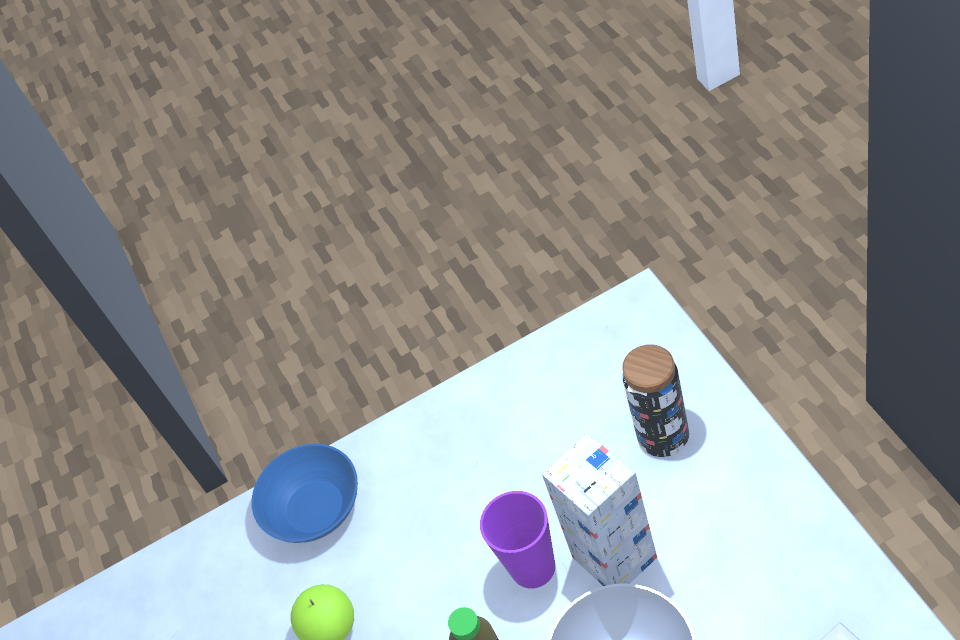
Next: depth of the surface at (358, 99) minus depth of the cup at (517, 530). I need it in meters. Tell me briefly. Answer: That's about 1.49 meters.
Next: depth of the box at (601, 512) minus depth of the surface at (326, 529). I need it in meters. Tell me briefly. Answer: That's about -0.25 meters.
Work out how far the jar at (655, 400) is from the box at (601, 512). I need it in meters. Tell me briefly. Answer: My estimate is 0.17 meters.
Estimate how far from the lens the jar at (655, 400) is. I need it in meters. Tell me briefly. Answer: It's 1.44 meters away.
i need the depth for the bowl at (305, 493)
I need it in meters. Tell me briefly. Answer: It's about 1.62 meters away.
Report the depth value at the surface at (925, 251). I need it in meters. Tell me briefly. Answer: I'd estimate 1.77 meters.
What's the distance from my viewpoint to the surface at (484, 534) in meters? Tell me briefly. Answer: The surface at (484, 534) sits about 1.41 meters away.
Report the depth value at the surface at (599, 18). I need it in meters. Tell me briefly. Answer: Somewhere near 2.96 meters.
